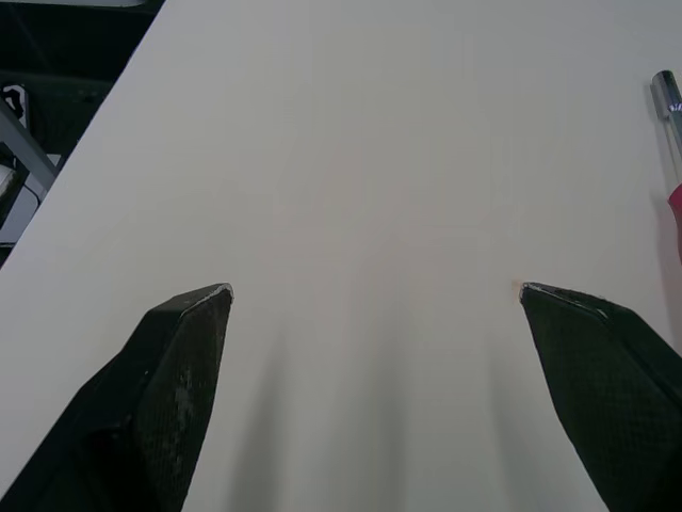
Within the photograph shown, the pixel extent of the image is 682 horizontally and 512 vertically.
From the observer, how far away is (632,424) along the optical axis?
64 mm

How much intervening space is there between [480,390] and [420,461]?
0.105 ft

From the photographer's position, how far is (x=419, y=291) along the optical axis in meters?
0.170

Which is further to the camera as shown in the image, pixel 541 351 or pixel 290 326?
pixel 290 326

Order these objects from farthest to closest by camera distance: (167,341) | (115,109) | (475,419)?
(115,109) > (475,419) > (167,341)

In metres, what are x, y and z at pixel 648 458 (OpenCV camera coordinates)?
(0.045, 0.030, 0.061)

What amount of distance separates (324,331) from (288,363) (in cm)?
1.8

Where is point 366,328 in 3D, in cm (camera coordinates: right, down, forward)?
(0.8, 2.7, 16.2)

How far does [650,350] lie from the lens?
0.064m

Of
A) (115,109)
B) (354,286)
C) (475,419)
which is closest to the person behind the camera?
(475,419)

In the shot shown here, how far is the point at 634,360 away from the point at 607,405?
11mm

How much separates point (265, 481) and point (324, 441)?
0.022 m

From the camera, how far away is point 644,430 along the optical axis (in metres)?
0.062

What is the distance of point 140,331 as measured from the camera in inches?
2.73

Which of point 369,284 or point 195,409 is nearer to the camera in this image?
point 195,409

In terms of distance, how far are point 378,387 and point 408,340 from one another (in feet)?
0.070

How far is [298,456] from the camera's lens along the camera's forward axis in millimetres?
138

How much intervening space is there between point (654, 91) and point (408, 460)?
0.795 feet

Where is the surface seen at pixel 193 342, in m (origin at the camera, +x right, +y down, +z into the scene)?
(-0.027, 0.016, 0.076)

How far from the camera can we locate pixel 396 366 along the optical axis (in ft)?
0.504

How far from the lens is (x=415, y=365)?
15.4 cm

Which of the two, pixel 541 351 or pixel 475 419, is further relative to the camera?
pixel 475 419

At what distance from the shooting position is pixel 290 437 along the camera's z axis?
141mm
